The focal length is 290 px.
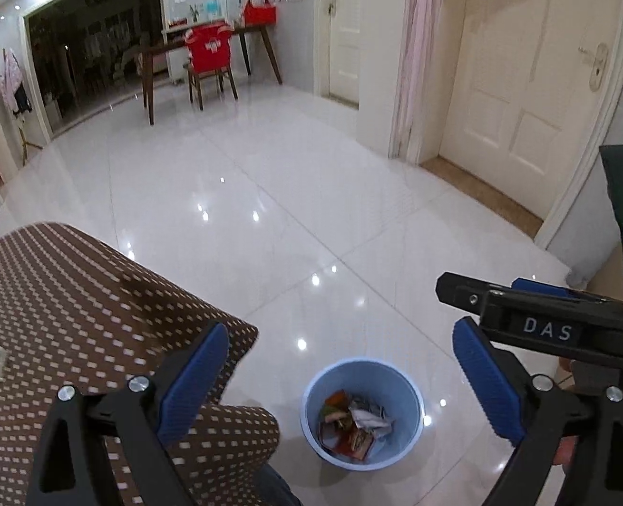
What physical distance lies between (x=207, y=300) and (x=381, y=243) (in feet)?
2.351

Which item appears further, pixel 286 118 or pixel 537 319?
pixel 286 118

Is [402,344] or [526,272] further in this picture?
[526,272]

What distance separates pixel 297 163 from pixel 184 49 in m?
3.014

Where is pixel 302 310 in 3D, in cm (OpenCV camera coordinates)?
(-3.1, 19.2, 97.6)

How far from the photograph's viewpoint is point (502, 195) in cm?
140.0

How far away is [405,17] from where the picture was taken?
3.296 feet

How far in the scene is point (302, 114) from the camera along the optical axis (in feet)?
7.087

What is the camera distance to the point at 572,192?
0.882 m

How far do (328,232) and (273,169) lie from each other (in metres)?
0.590

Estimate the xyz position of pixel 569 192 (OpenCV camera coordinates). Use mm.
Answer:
(1128, -257, 893)

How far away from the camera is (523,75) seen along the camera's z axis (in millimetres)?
941

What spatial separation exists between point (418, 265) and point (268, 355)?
0.650 metres

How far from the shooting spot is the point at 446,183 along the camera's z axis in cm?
146.9

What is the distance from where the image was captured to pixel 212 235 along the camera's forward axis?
124.2cm

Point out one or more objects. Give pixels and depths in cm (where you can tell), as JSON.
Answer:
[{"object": "light blue trash bin", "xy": [363, 413], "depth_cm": 61.5}, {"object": "brown dotted cloth", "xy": [75, 304]}]

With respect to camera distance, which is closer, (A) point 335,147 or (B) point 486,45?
(B) point 486,45

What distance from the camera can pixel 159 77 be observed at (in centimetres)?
356.4
